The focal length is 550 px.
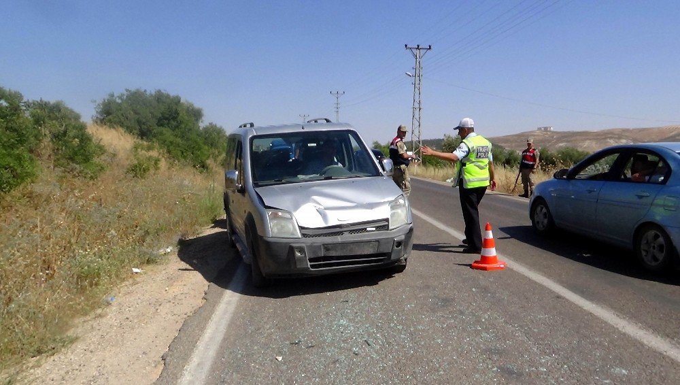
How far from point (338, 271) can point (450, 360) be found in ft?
6.78

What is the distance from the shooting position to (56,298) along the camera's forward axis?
221 inches

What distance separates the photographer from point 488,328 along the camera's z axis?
4.70 meters

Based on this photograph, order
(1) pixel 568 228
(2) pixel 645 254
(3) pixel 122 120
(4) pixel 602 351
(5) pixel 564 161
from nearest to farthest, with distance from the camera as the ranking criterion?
(4) pixel 602 351 < (2) pixel 645 254 < (1) pixel 568 228 < (5) pixel 564 161 < (3) pixel 122 120

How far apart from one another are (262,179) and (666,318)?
4.52 metres

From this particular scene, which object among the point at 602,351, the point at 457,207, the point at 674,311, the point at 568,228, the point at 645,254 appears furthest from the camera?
the point at 457,207

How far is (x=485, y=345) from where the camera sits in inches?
171

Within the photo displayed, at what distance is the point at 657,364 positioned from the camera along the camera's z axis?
3.86 meters

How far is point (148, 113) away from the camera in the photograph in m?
42.4

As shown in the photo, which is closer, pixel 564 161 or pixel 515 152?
pixel 564 161

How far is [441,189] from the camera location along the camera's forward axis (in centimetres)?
2192

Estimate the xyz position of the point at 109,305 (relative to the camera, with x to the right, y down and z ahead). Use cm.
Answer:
(-256, 126, 614)

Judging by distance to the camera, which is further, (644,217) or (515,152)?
(515,152)

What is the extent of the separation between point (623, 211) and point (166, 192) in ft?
32.8

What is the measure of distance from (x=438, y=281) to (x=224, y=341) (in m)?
2.63

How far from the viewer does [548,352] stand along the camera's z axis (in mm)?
4160

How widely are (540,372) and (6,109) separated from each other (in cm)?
1260

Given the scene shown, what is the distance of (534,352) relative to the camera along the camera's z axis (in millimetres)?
4172

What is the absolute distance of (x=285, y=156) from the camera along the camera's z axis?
7.19 metres

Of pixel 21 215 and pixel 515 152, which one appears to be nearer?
pixel 21 215

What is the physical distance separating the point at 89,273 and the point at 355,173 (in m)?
3.50

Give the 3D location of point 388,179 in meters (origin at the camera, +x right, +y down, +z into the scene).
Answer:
(0.60, -0.16, 6.79)

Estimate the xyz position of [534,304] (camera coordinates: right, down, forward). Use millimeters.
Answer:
(1875, 1080, 5324)
